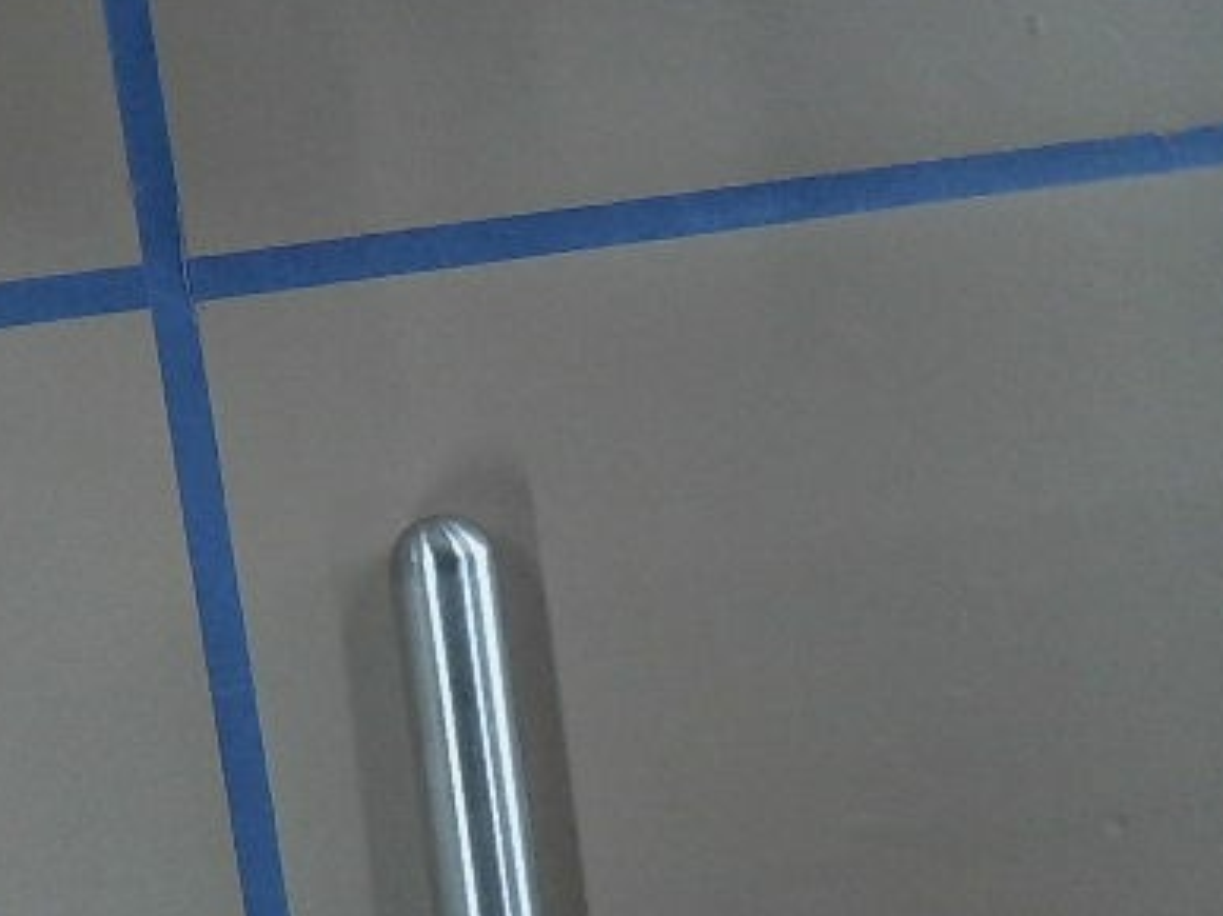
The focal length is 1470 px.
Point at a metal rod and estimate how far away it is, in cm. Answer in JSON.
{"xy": [450, 623], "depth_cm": 32.8}
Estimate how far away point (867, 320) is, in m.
0.341
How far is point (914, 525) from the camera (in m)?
0.346
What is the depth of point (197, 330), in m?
0.327
